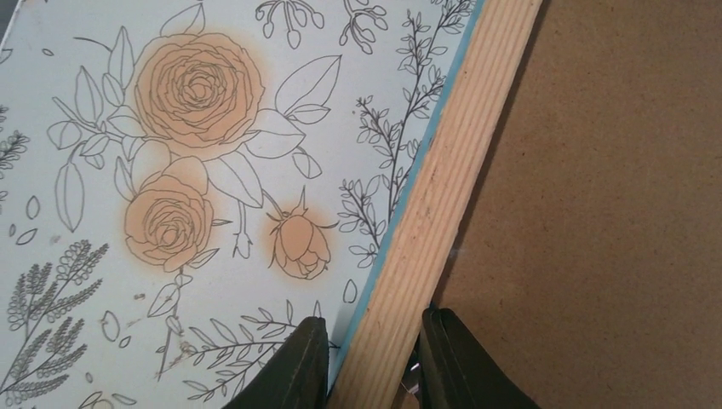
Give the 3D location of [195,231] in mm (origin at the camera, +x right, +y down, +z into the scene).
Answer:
(-50, 7, 109)

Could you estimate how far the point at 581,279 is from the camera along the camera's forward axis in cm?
10.8

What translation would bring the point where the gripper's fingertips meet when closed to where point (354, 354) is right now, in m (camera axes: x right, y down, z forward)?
(-0.004, 0.005, 0.003)

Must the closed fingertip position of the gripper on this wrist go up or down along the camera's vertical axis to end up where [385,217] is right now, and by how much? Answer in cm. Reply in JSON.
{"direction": "up", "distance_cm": 3.1}

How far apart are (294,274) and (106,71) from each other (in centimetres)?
8.5

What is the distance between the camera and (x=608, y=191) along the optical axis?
11.0cm

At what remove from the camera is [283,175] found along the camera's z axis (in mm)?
111

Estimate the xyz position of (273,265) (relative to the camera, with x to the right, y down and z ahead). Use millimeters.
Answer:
(-26, 17, 109)

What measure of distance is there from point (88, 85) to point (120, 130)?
0.017 m

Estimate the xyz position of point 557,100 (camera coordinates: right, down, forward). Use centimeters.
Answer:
(6.0, -3.3, 11.1)

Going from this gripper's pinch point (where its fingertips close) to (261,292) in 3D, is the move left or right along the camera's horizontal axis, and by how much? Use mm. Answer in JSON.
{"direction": "left", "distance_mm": 32}

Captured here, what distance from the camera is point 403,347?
99mm

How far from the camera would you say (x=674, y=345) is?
108 millimetres

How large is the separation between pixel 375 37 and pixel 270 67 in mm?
34

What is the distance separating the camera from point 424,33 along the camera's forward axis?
115 millimetres

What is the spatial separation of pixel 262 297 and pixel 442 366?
0.062 metres

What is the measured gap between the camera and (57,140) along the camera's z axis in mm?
110

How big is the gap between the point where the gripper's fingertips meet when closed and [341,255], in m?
0.026

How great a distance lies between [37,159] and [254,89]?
68 millimetres

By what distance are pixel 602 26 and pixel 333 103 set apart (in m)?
0.087

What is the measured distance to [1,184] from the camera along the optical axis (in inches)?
4.26

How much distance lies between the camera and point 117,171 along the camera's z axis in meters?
0.109
